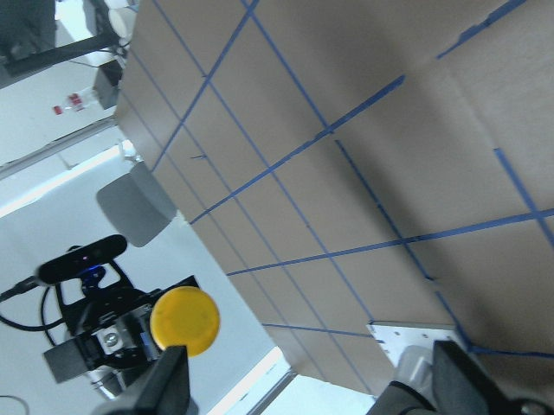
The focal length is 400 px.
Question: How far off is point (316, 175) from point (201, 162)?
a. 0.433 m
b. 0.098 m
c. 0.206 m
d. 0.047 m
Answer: a

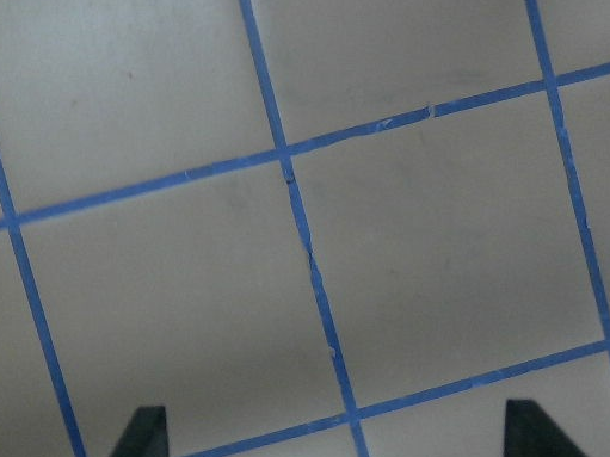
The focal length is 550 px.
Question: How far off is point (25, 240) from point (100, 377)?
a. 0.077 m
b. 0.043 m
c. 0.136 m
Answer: c

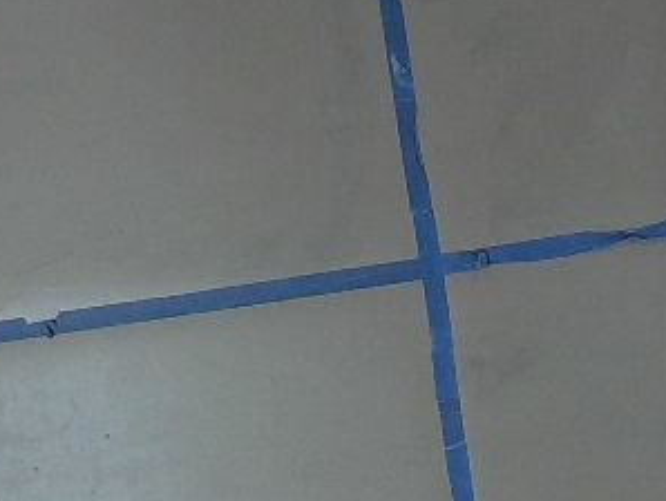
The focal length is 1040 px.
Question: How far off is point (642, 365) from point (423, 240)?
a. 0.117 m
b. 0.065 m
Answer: a

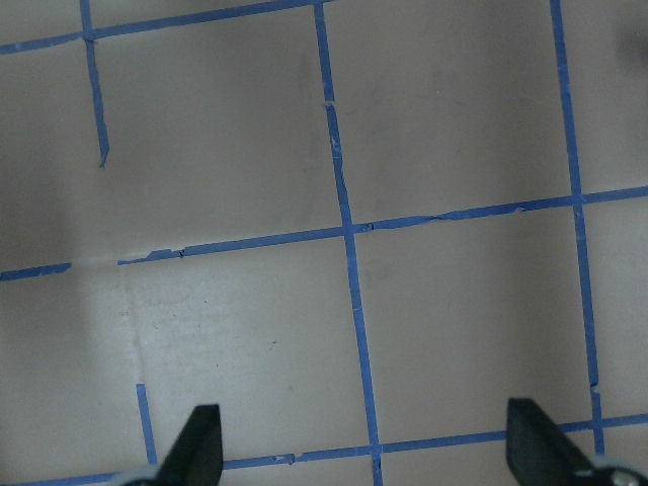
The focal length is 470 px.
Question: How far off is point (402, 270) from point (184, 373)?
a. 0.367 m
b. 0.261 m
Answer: b

